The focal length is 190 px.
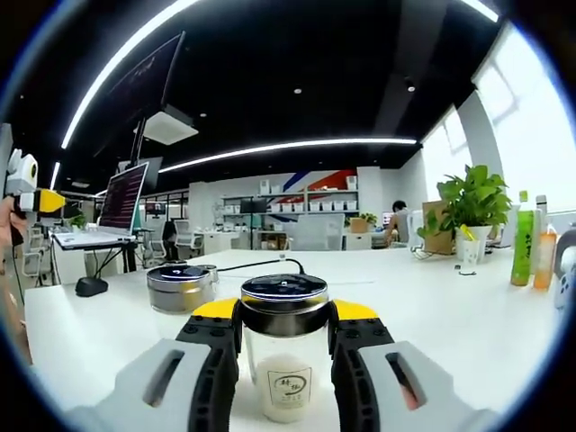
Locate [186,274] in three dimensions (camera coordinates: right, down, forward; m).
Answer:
(-0.076, 0.045, 0.126)

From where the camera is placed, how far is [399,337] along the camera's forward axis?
180mm

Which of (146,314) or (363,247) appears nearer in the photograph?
(146,314)

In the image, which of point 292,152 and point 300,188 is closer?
point 292,152

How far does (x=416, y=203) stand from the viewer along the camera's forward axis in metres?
3.77

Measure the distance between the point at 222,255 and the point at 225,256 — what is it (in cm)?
5.7

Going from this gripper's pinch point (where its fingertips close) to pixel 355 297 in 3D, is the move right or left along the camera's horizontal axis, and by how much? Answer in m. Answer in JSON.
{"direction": "right", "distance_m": 0.134}

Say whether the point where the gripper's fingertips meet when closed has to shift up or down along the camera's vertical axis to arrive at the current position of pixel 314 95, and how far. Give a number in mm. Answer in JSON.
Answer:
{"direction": "up", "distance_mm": 1851}

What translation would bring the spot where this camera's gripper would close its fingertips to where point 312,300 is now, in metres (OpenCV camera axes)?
(0.002, -0.012, -0.037)

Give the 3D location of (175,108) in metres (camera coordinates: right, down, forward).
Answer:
(-1.740, -1.694, 2.273)

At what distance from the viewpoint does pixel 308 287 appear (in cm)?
10.2

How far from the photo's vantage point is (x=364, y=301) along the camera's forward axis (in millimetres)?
329

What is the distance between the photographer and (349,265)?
0.67 metres

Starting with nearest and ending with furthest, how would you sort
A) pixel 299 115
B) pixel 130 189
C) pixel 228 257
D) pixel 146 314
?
pixel 146 314, pixel 130 189, pixel 228 257, pixel 299 115

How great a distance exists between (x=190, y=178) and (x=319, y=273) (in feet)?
18.59

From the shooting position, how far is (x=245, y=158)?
482.2cm

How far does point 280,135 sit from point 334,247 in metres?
2.94

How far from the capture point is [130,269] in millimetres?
527

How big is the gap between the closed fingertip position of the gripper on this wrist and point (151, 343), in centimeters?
21.8

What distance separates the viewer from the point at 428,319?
20.2 centimetres

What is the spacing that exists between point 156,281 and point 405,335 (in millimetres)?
289

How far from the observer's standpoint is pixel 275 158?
497.3 centimetres

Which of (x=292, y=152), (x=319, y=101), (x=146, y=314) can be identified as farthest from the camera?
(x=292, y=152)

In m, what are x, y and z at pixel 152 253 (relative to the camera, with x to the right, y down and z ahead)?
(-1.759, 0.496, 2.015)

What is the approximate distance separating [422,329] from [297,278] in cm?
23.2

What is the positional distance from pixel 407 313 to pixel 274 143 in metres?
4.01
